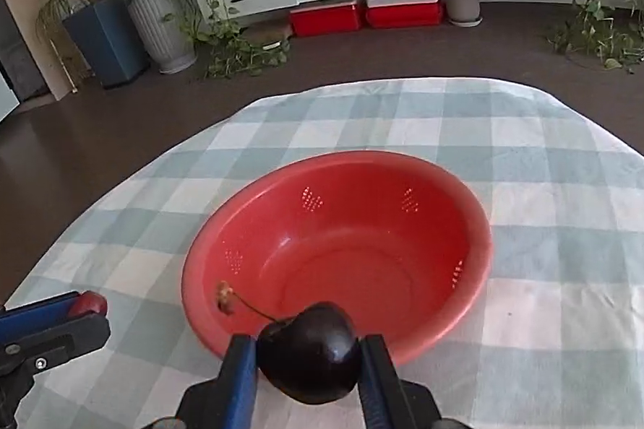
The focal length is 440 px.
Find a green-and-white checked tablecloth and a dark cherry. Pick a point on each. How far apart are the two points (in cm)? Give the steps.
Green-and-white checked tablecloth: pixel (593, 253), depth ~ 27.5 cm
Dark cherry: pixel (308, 362), depth ~ 11.0 cm
Difference across the image ~ 21.1 cm
Depth difference = 27.5 - 11.0 = 16.5 cm
Total distance = sqrt(difference across the image**2 + depth difference**2) = sqrt(21.1**2 + 16.5**2) = 26.8 cm
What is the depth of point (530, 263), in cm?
28.8
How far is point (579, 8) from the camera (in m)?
1.413
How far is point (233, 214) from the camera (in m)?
0.326
